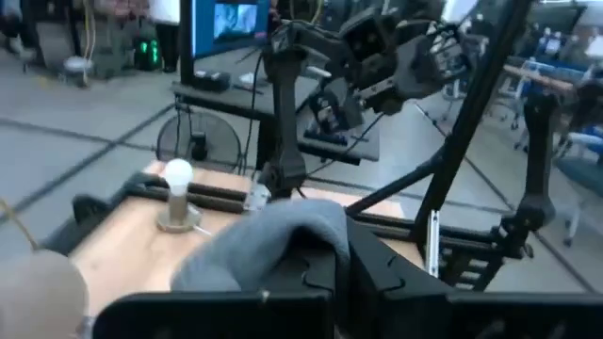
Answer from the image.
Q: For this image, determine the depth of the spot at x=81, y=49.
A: 3911mm.
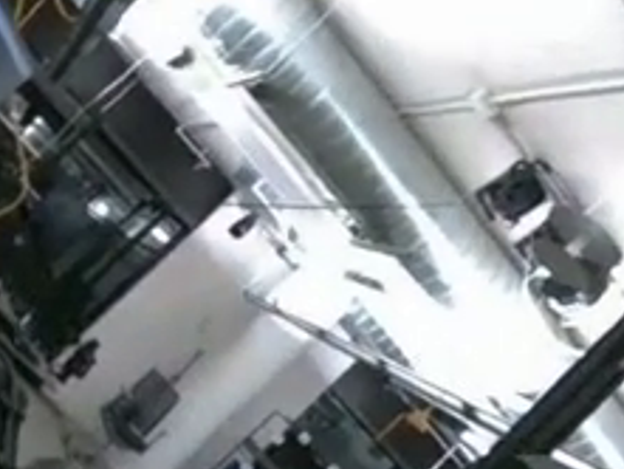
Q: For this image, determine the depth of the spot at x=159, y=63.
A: 5318mm.
